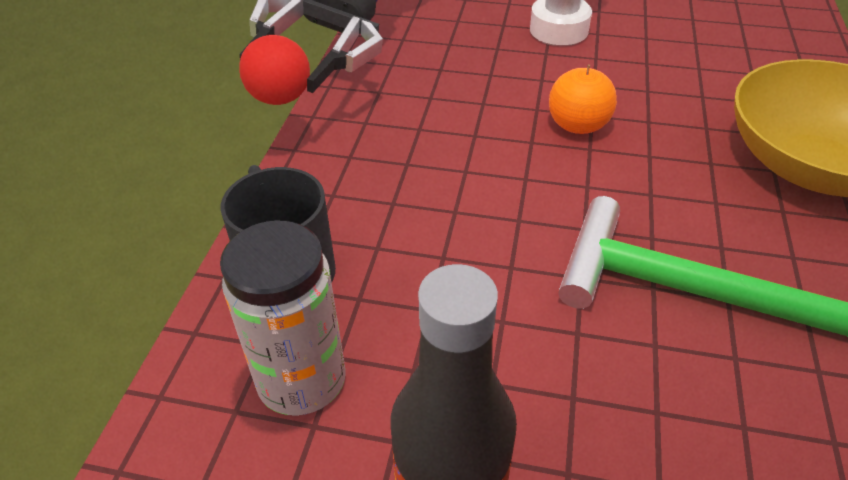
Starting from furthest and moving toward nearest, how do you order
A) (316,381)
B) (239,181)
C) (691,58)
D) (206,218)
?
(206,218) → (691,58) → (239,181) → (316,381)

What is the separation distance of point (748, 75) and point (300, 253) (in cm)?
50.7

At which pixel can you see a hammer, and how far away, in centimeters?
(684, 276), 54.5 centimeters

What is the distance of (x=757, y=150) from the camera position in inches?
24.64

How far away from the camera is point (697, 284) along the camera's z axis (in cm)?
54.3

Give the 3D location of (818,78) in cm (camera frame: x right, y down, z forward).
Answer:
(40.3, -16.5, 70.5)

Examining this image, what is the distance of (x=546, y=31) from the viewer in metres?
0.821

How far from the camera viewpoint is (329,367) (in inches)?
18.22

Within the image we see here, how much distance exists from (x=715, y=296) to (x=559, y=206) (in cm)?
15.8

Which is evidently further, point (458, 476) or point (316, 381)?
point (316, 381)

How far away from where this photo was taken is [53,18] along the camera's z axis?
2260 millimetres

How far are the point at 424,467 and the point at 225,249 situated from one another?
0.606 ft

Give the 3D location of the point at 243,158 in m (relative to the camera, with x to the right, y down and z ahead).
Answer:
(-0.454, -0.205, 1.738)

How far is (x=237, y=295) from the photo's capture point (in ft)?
1.311

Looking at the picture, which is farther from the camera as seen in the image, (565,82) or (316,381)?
(565,82)

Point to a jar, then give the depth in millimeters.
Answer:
(284, 315), 403 millimeters

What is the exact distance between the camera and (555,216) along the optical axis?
0.625 meters

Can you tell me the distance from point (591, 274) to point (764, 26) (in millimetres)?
521

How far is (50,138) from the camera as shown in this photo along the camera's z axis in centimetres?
180.6
